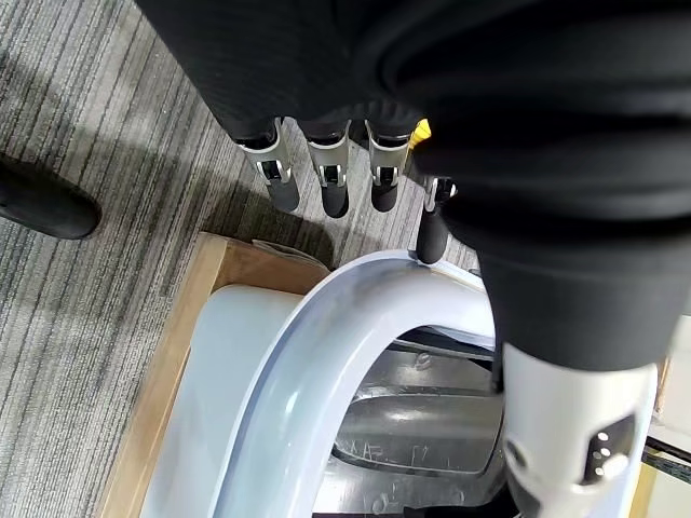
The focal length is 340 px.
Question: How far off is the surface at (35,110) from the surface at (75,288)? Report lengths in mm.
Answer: Roughly 225 mm in a straight line.

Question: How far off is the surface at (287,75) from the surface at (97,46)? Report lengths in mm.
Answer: Roughly 551 mm in a straight line.

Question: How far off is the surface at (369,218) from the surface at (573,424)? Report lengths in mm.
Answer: Roughly 655 mm in a straight line.

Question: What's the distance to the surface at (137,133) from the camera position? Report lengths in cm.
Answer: It's about 46.9 cm away.

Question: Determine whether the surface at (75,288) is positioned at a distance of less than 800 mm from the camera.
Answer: yes

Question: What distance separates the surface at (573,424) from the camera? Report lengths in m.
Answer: That's 0.065 m.

